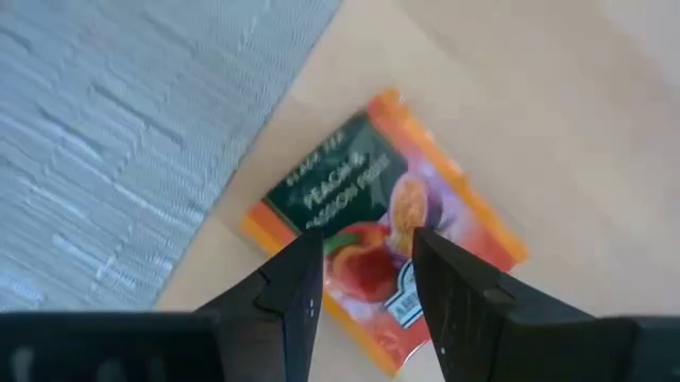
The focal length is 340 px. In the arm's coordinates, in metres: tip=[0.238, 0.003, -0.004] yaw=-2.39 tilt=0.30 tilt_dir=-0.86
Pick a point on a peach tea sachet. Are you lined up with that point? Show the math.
Peach tea sachet: at (351, 180)
Going straight down, the gripper lands at: (372, 243)
Error right in the image ≈ -0.007 m
Error up in the image ≈ 0.022 m
Image right, in the arm's axes = (cos(yaw), sin(yaw)) = (cos(-2.39), sin(-2.39)) = (-0.731, -0.683)
Image up, in the arm's axes = (-sin(yaw), cos(yaw)) = (0.683, -0.731)
Move = error right × image right + error up × image up = -0.007 × (-0.731, -0.683) + 0.022 × (0.683, -0.731) = (0.020, -0.011) m
Goal = tip + move = (0.238, 0.003) + (0.020, -0.011) = (0.258, -0.008) m
Length of the move = √(0.020² + (-0.011)²) = 0.023 m
Lined up (within 0.02 m)? 0.023 ≥ 0.02, so no
